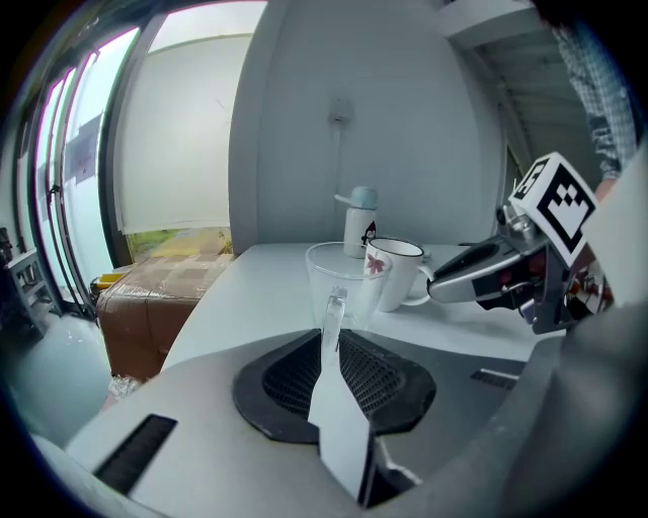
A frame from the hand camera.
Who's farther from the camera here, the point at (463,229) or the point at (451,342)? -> point at (463,229)
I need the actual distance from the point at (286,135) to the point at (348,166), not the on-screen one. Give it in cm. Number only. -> 25.1
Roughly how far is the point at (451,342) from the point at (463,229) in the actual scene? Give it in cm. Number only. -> 107.6
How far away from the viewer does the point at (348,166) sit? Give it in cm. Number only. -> 52.5
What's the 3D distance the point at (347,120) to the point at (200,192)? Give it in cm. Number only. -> 76.1
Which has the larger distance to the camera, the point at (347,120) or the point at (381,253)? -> point at (347,120)
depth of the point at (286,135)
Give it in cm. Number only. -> 42.2
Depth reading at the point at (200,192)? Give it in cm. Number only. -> 62.0
